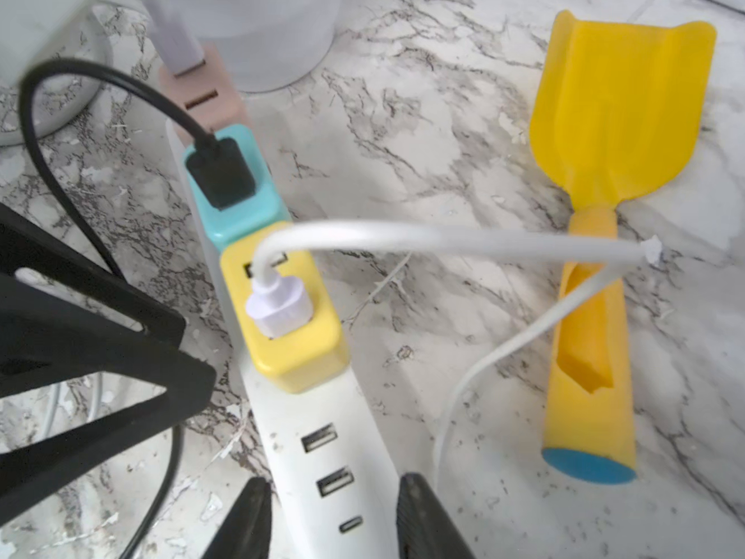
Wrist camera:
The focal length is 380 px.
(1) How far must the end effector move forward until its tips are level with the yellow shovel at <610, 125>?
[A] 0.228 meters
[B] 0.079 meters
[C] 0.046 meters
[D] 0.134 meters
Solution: D
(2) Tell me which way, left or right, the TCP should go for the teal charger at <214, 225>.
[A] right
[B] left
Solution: B
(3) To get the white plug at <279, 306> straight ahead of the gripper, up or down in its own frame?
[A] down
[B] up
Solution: B
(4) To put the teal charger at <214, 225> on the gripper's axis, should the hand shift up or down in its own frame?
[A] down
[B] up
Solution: B
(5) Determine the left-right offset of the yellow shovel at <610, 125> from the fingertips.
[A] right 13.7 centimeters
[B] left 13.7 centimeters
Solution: A
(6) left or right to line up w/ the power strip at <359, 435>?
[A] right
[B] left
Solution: A
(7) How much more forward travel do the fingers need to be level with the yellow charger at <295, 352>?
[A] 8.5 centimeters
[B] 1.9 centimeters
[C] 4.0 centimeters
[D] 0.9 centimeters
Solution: B
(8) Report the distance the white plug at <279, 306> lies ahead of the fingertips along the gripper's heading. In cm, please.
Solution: 1.2 centimeters
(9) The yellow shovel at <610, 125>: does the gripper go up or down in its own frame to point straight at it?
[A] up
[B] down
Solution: A
